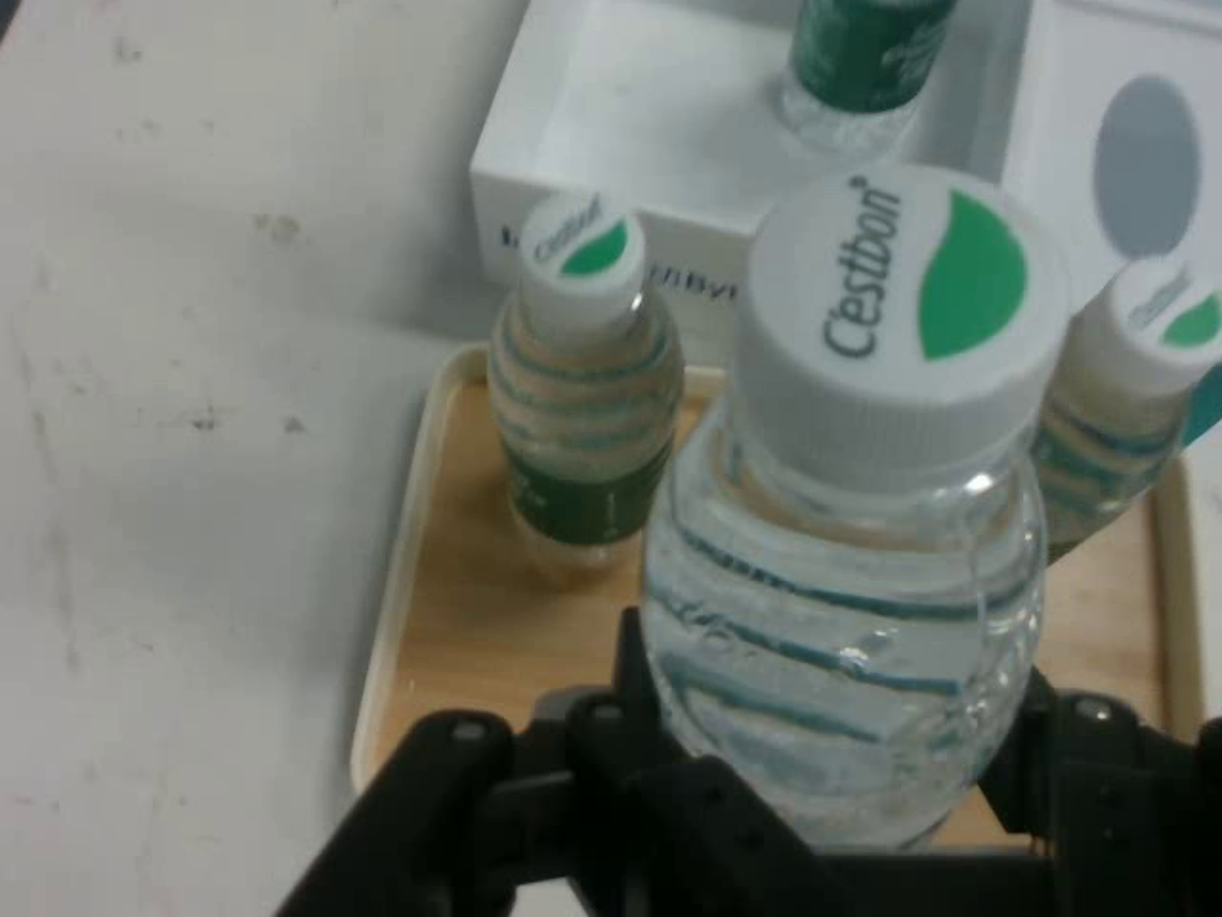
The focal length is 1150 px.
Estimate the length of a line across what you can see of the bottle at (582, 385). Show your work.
True span ~ 5.7 cm
Opposite edges: (493, 403), (683, 367)
Apparent span = sqrt((683 - 493)**2 + (403 - 367)**2) = 193 px
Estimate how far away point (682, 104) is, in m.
0.545
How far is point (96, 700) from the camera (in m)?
0.439
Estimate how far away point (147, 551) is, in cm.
46.1
